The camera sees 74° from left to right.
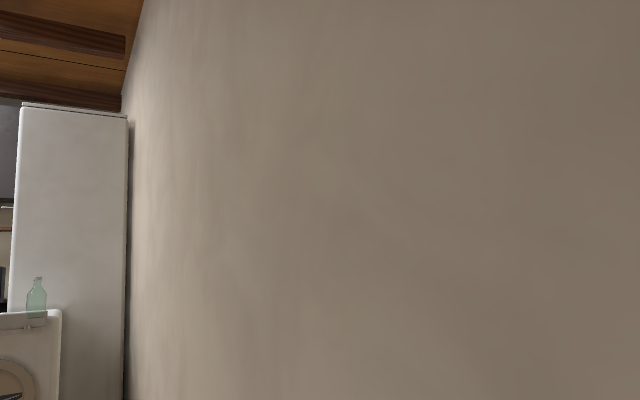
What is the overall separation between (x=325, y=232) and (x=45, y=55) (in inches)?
158.39

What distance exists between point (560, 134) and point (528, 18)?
115 mm

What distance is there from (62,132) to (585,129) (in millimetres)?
3433

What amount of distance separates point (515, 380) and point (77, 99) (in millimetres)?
4725

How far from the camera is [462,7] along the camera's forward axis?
45.4 centimetres

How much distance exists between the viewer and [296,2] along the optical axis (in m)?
0.81

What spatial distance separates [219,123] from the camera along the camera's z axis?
1.24 m

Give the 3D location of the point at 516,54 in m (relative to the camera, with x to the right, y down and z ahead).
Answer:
(0.184, -0.136, 0.395)

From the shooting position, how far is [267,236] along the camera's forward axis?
0.90 m

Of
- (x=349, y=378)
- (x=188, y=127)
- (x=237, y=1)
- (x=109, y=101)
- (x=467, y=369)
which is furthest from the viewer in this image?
(x=109, y=101)

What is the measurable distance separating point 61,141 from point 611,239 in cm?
344.6

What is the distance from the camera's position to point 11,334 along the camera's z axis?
2.30 meters

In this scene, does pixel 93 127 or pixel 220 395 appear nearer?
pixel 220 395

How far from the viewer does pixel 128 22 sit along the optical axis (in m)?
3.23

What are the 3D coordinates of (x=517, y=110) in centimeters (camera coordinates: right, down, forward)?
(18.3, -8.3, 39.2)

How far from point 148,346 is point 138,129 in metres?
1.53

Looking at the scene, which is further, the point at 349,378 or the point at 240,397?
the point at 240,397

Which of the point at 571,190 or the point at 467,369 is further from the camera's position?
the point at 467,369

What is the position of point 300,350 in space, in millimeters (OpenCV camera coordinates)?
(-35, 267, 749)

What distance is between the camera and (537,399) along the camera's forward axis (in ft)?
1.20

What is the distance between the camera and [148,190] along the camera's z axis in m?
2.46

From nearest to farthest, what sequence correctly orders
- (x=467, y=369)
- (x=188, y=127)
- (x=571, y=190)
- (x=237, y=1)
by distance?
1. (x=571, y=190)
2. (x=467, y=369)
3. (x=237, y=1)
4. (x=188, y=127)

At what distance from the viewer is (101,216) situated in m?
3.09
